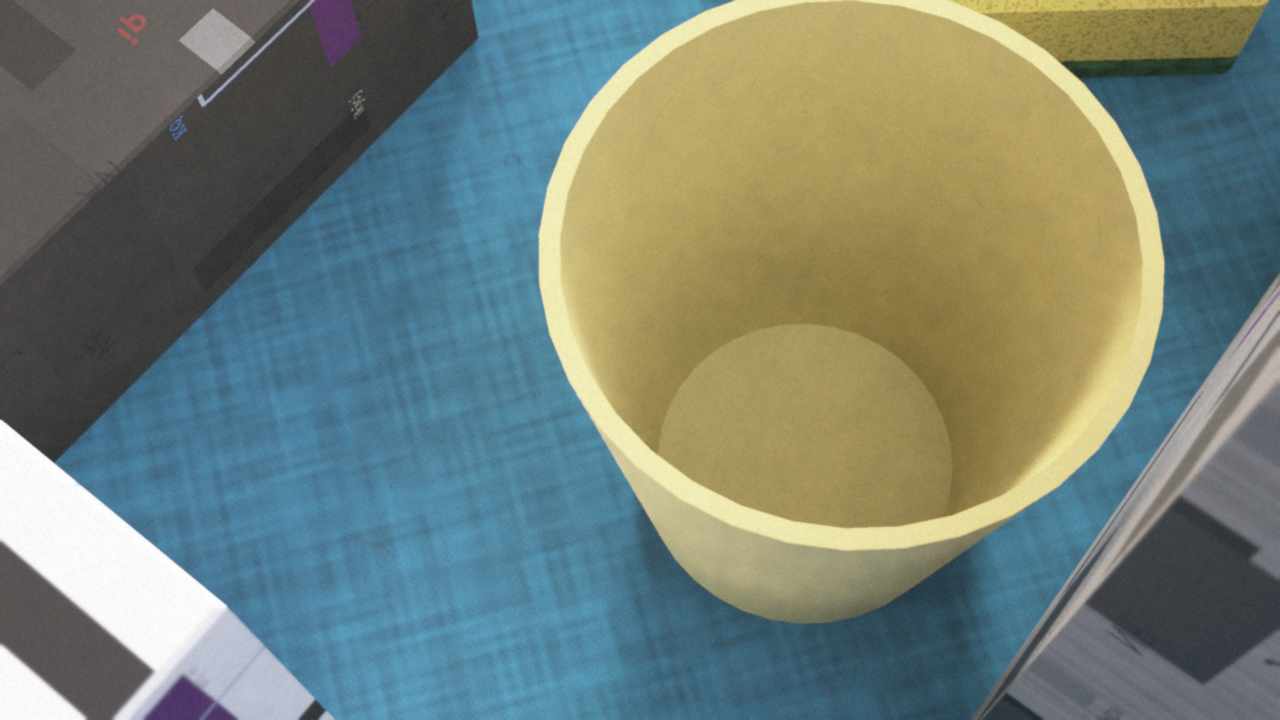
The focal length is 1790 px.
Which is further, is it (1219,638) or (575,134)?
(575,134)

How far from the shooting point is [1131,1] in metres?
0.354

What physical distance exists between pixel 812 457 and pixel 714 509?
10.5 centimetres

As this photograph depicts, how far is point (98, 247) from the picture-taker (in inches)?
12.44

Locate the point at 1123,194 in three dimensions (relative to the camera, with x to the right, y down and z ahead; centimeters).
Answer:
(7.1, -2.4, 26.1)

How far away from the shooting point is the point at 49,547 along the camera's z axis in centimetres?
18.1

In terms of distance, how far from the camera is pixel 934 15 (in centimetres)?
27.2

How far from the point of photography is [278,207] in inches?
14.18

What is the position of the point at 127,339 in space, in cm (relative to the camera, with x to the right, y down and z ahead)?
(-9.8, -0.4, 34.4)

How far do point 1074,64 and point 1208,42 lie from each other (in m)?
0.027

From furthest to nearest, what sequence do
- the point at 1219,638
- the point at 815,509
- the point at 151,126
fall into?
the point at 815,509, the point at 151,126, the point at 1219,638

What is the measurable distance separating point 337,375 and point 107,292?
50mm

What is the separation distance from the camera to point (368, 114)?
36.7cm

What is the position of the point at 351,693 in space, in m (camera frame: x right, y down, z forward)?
(-0.054, 0.062, 0.334)

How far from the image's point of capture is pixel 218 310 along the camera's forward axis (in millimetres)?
364

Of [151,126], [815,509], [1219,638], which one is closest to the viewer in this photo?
[1219,638]

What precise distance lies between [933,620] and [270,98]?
15.8cm

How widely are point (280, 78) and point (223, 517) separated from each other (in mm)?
85

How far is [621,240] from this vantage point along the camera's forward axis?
292 mm

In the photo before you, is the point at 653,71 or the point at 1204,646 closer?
the point at 1204,646

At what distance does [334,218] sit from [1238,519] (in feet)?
0.802

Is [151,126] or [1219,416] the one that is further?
[151,126]

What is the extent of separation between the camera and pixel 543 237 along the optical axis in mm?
259
